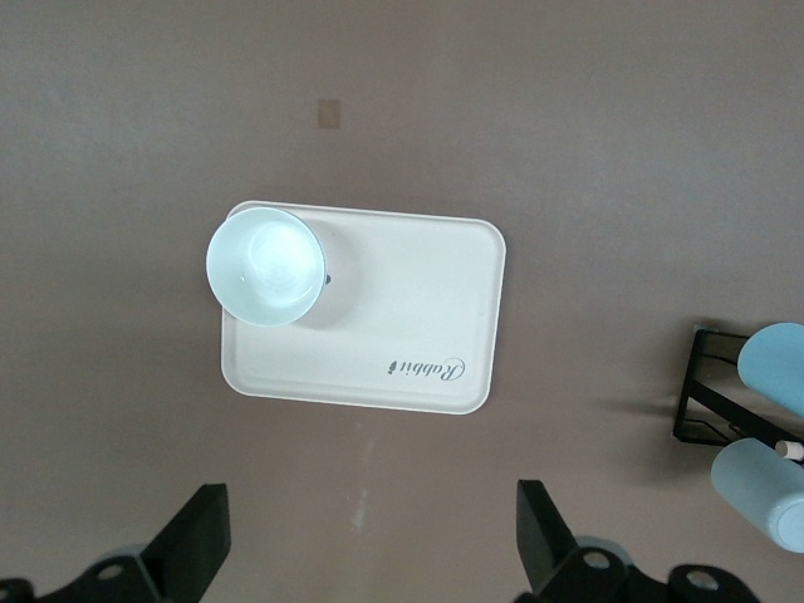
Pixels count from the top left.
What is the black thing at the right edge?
It's a black rack with light blue cups on it.
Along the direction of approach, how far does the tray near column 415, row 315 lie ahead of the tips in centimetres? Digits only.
38.5
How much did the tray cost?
The photo doesn't show what the tray cost, so I can't tell.
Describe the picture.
Seen from above, a white tray with a pale blue-white round cup or bowl on its left side sits on a plain brownish-grey surface, with a black rack holding light blue cups at the right and black gripper parts along the bottom.
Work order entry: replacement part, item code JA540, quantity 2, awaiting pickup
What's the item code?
JA540
